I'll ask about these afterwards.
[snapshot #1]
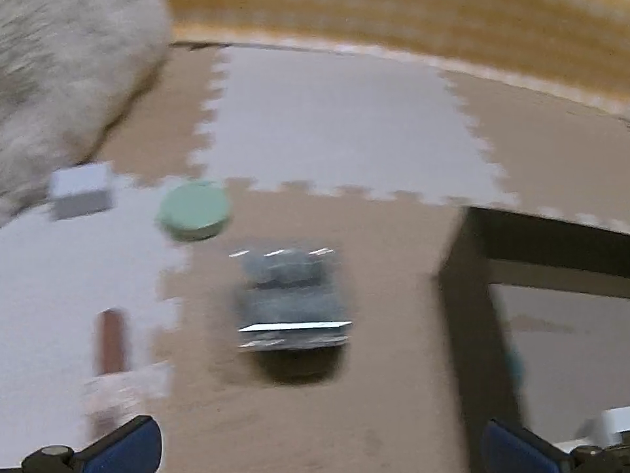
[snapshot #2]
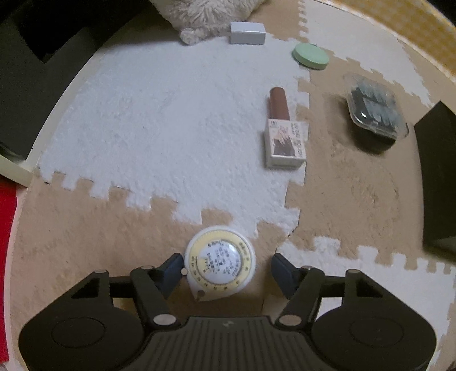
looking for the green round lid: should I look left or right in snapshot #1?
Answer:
left
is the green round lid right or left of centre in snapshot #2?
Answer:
right
